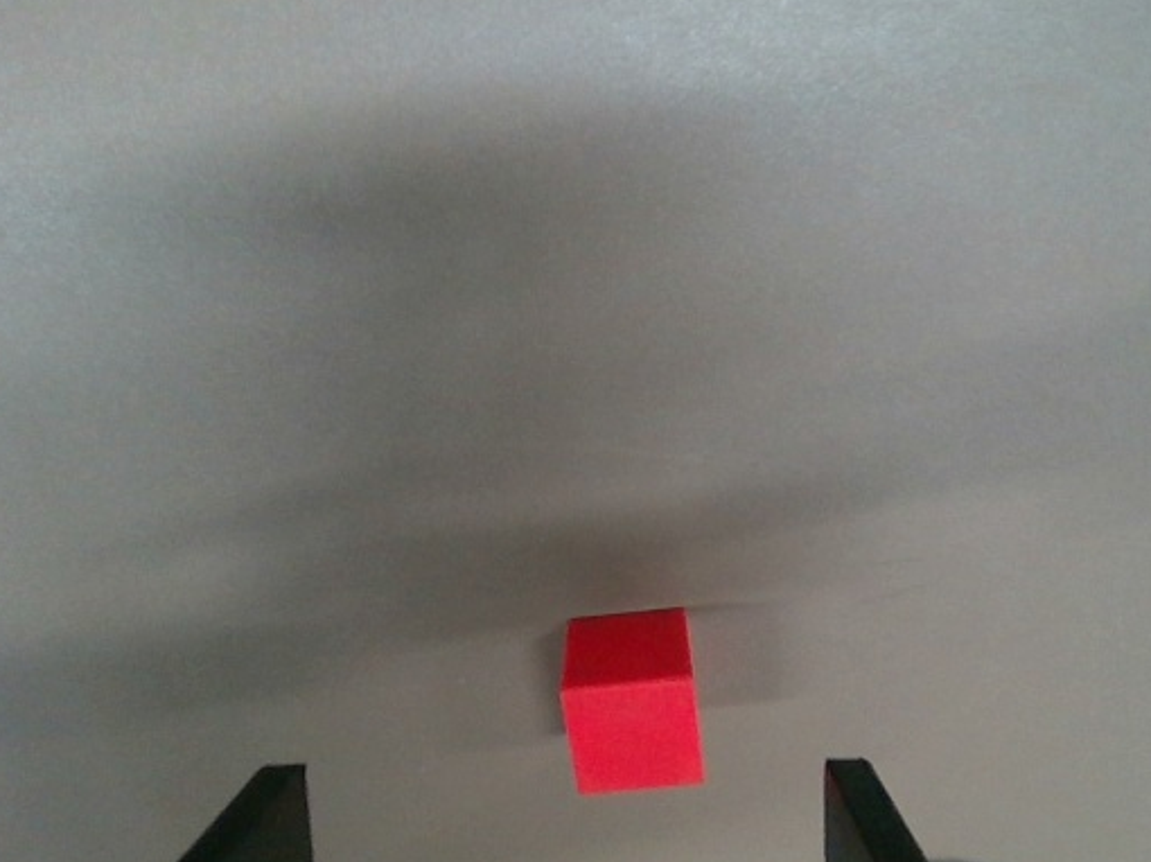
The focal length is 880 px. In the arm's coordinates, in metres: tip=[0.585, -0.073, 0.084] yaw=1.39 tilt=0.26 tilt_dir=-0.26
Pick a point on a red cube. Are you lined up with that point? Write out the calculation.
Red cube: pixel (628, 684)
Spot straight below the gripper: (590, 548)
Gap right in the picture ~ 0.011 m
Gap up in the picture ~ -0.024 m
Picture right, in the arm's axes = (cos(yaw), sin(yaw)) = (cos(1.39), sin(1.39)) = (0.180, 0.984)
Picture up, in the arm's axes = (-sin(yaw), cos(yaw)) = (-0.984, 0.180)
Move = gap right * picture right + gap up * picture up = 0.011 * (0.180, 0.984) + (-0.024) * (-0.984, 0.180) = (0.026, 0.007) m
Goal = tip + move = (0.585, -0.073) + (0.026, 0.007) = (0.611, -0.066) m
Distance to move = sqrt(0.026**2 + 0.007**2) = 0.027 m
Lined up (within 0.02 m)? 0.027 >= 0.02, so no
